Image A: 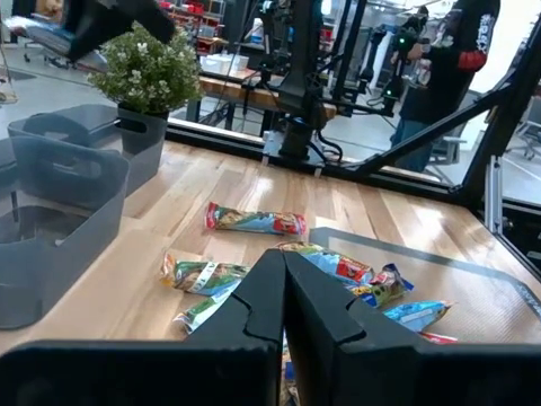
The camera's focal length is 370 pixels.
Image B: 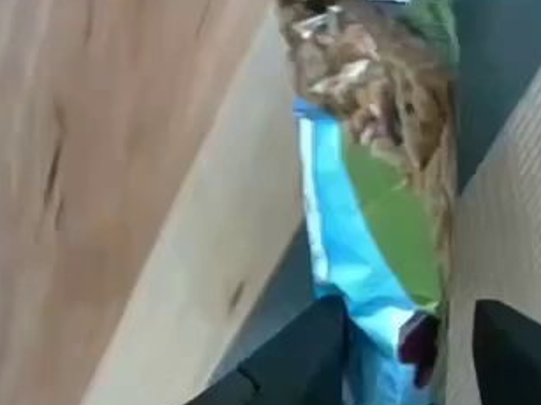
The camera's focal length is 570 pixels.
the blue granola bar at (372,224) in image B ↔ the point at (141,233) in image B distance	56 mm
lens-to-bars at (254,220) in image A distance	483 mm
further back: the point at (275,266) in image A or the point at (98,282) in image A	The point at (98,282) in image A
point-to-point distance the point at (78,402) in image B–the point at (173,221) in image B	47 mm
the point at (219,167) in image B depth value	123 mm
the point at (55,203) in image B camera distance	126 mm
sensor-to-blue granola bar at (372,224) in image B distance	90 mm
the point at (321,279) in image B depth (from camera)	95 mm
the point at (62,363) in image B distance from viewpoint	132 mm
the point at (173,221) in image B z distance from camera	126 mm
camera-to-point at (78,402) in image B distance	133 mm
